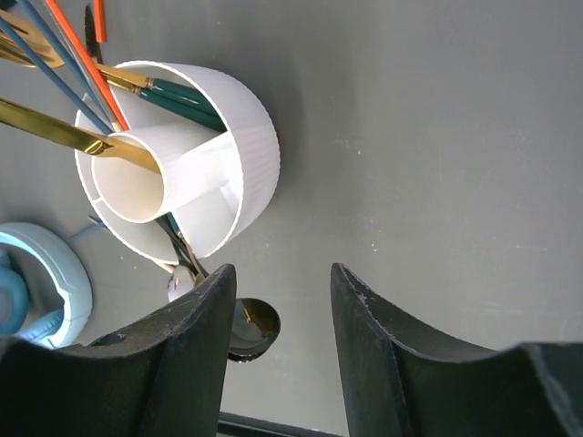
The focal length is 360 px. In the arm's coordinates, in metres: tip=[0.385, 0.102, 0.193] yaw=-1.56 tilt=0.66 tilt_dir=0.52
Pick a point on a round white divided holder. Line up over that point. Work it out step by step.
Round white divided holder: pixel (215, 184)
Going straight down, the gripper lands at: (358, 187)
Offset right in the picture ~ -0.110 m
Offset up in the picture ~ 0.004 m
Picture right, in the arm's axes = (cos(yaw), sin(yaw)) = (cos(-1.56), sin(-1.56)) = (0.011, -1.000)
Picture up, in the arm's axes = (-sin(yaw), cos(yaw)) = (1.000, 0.011)
Move = offset right * picture right + offset up * picture up = -0.110 * (0.011, -1.000) + 0.004 * (1.000, 0.011) = (0.003, 0.110) m
Target = tip + move = (0.385, 0.102) + (0.003, 0.110) = (0.388, 0.212) m
Length of the move = sqrt(0.003**2 + 0.110**2) = 0.110 m
Lined up before the move (within 0.02 m)? 0.110 >= 0.02, so no
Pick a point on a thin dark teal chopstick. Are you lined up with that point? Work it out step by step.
Thin dark teal chopstick: pixel (100, 125)
Going straight down, the gripper lands at: (358, 187)
Offset right in the picture ~ -0.172 m
Offset up in the picture ~ 0.052 m
Picture right, in the arm's axes = (cos(yaw), sin(yaw)) = (cos(-1.56), sin(-1.56)) = (0.011, -1.000)
Picture up, in the arm's axes = (-sin(yaw), cos(yaw)) = (1.000, 0.011)
Move = offset right * picture right + offset up * picture up = -0.172 * (0.011, -1.000) + 0.052 * (1.000, 0.011) = (0.050, 0.173) m
Target = tip + move = (0.385, 0.102) + (0.050, 0.173) = (0.435, 0.275) m
Length of the move = sqrt(0.050**2 + 0.173**2) = 0.180 m
Lined up (within 0.02 m)? 0.180 >= 0.02, so no
